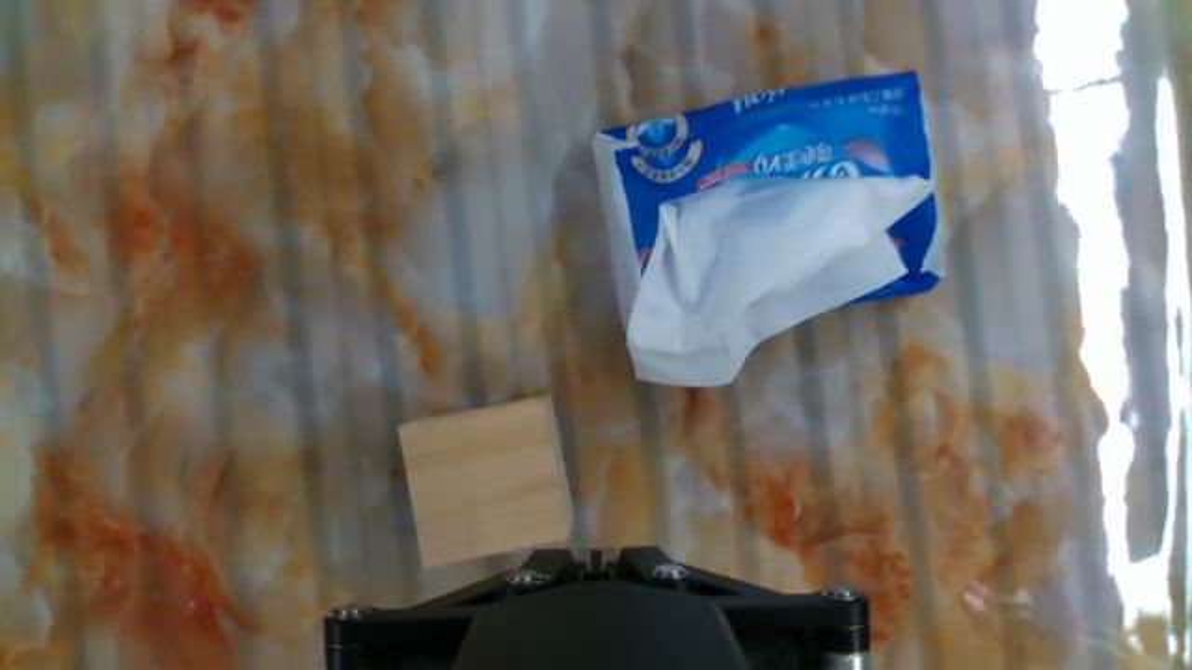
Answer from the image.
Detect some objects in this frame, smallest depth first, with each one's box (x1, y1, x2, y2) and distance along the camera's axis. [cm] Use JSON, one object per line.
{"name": "wooden block", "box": [399, 396, 572, 566], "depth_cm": 34.4}
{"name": "blue tissue pack", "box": [592, 73, 944, 300], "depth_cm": 35.7}

